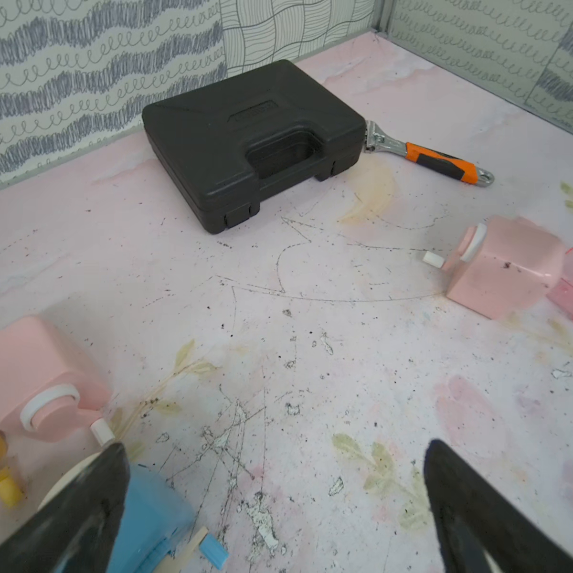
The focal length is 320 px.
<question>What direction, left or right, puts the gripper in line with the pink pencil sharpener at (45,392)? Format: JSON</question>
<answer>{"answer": "left"}</answer>
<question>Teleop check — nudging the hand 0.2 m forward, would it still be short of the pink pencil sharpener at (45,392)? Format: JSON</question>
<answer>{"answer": false}</answer>
